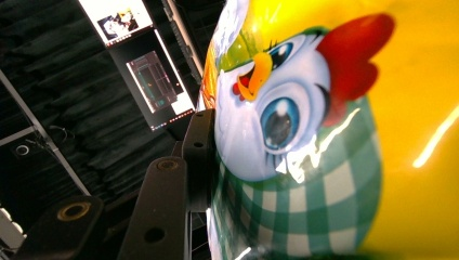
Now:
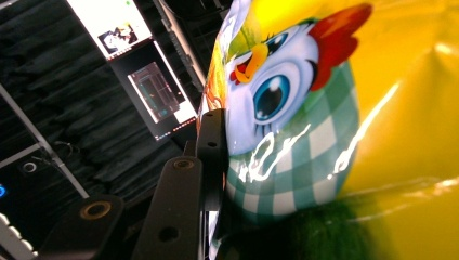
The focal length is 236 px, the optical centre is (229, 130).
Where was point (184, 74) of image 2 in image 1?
[184, 65]
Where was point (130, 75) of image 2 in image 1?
[129, 63]
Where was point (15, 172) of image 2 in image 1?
[8, 154]
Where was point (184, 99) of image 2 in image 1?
[182, 90]
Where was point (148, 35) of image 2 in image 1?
[149, 23]
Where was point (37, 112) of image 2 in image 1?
[33, 94]
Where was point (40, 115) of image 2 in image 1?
[36, 98]
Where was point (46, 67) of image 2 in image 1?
[43, 50]
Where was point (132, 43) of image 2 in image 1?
[132, 30]
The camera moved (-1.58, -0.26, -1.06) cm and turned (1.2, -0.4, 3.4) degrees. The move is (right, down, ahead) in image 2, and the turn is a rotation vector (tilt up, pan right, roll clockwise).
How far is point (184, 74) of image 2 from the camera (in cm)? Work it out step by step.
Match in image 1: (184, 65)
Lens distortion: small
Without the rotation = (184, 65) rotated by (-1.2, 0.4, -3.4) degrees = (182, 73)
Disparity in x = 182 − 184 = -2 px, too small to triangulate
Estimated depth ≈ 181.8 cm
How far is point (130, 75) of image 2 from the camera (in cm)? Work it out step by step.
Match in image 1: (129, 63)
Lens distortion: small
Without the rotation = (129, 63) rotated by (-1.2, 0.4, -3.4) degrees = (128, 74)
Disparity in x = 128 − 130 = -2 px, too small to triangulate
Estimated depth ≈ 171.7 cm
